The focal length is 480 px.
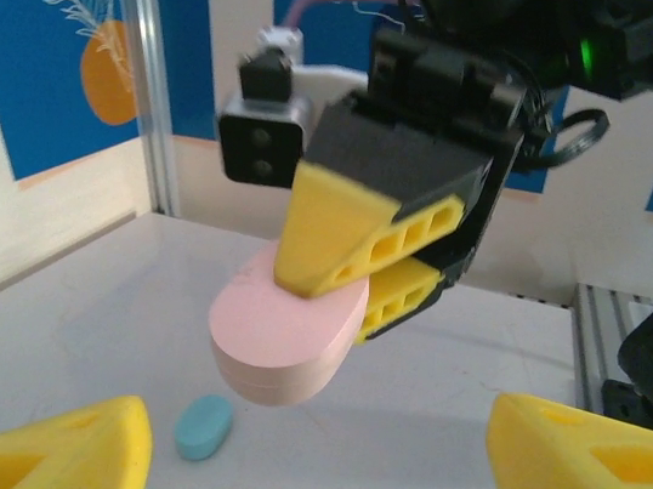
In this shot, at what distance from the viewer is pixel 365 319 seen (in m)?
0.18

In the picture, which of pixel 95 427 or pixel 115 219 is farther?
pixel 115 219

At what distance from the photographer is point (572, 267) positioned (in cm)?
69.6

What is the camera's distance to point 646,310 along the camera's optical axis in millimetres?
642

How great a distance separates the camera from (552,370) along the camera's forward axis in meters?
0.53

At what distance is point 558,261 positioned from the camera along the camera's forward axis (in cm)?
70.0

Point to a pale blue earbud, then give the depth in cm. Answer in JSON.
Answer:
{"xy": [204, 426], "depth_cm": 41.6}

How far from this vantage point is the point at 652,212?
62.7 cm

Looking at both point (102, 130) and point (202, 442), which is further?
point (102, 130)

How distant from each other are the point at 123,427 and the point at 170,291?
583 mm

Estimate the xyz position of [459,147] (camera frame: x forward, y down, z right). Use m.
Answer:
(0.151, -0.031, 0.042)

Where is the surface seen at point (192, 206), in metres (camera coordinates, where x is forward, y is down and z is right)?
(0.920, -0.073, -0.261)

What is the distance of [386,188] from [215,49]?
719mm

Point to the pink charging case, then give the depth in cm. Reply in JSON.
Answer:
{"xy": [279, 347], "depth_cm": 12.8}

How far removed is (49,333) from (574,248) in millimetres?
700

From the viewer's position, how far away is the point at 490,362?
0.54 m

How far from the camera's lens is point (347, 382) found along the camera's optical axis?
0.50m

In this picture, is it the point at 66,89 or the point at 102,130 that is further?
the point at 102,130

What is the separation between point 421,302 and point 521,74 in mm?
113
